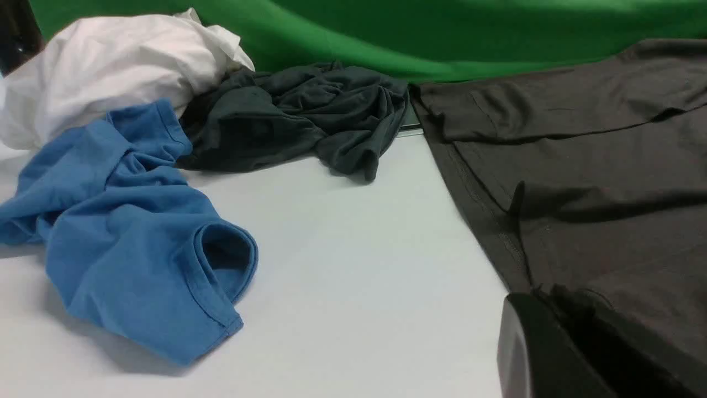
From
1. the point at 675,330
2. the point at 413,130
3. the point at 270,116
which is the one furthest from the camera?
the point at 413,130

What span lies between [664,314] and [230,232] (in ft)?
0.949

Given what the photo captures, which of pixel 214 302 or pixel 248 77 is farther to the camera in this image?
pixel 248 77

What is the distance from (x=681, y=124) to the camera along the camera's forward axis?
1.699 feet

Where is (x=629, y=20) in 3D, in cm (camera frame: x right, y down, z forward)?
(33.8, -22.8, 61.7)

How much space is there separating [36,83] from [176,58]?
14.2 centimetres

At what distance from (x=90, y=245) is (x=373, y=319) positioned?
0.693 feet

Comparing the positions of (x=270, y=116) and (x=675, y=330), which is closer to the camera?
(x=675, y=330)

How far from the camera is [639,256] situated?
35.2 centimetres

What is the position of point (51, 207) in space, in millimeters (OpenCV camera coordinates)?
(-246, 1, 407)

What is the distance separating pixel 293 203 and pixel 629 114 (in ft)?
1.253

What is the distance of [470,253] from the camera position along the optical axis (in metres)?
0.373

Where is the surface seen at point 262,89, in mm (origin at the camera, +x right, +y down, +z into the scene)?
(-99, -123, 530)

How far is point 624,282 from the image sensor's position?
33.2 centimetres

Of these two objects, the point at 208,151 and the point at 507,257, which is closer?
the point at 507,257

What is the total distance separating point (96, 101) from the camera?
0.472 m

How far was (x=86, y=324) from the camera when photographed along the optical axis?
34.8 cm

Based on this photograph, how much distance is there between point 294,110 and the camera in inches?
20.66

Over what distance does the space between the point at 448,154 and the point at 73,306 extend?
0.351 m

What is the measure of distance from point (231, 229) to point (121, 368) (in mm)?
113

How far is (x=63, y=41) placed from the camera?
1.561ft

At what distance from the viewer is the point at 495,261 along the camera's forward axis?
0.363 m

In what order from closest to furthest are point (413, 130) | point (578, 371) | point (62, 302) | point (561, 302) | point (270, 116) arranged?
point (578, 371) < point (561, 302) < point (62, 302) < point (270, 116) < point (413, 130)
